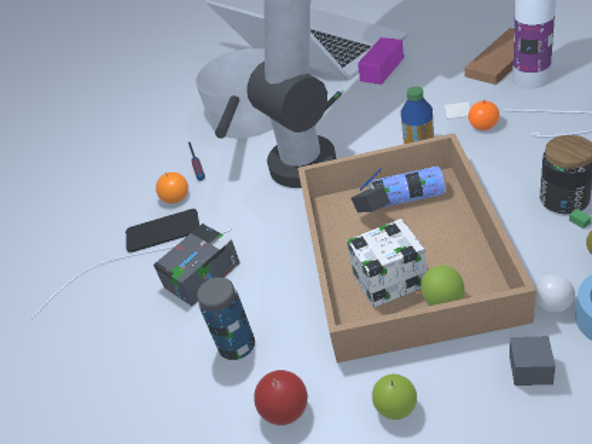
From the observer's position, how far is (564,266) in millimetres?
1076

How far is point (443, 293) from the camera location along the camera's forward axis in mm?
1008

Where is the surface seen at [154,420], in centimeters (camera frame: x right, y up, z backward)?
(-21.4, -30.0, -100.6)

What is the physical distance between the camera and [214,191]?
4.551 ft

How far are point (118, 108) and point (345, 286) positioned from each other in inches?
35.06

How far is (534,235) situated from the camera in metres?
1.136

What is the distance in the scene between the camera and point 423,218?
47.65 inches

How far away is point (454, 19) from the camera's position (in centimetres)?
172.0

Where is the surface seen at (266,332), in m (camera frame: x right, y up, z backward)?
(-0.048, -0.180, -1.090)

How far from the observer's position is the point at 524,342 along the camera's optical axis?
3.072 feet

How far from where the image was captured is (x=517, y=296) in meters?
0.964

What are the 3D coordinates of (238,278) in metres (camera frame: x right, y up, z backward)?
(-0.103, -0.100, -1.191)

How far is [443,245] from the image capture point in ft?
3.784
